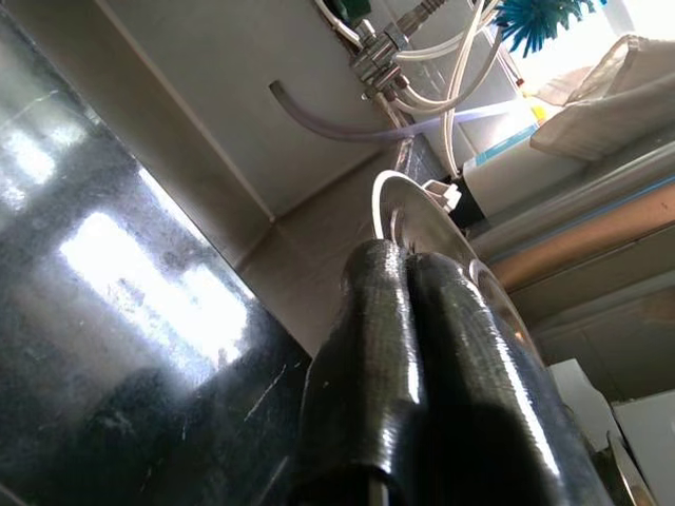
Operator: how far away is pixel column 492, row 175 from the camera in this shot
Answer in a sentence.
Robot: In this image, the depth of pixel column 492, row 175 is roughly 0.448 meters.
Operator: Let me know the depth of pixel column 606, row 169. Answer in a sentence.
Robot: Pixel column 606, row 169 has a depth from the camera of 0.353 meters.
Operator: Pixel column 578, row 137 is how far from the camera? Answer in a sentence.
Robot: Pixel column 578, row 137 has a depth from the camera of 0.401 meters.
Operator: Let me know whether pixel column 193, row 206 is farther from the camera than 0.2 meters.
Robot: yep
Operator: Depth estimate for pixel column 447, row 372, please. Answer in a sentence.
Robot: The camera is separated from pixel column 447, row 372 by 0.060 meters.
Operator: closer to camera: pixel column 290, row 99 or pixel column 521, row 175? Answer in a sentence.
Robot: Comparing pixel column 290, row 99 with pixel column 521, row 175, the nearer to the camera is pixel column 521, row 175.
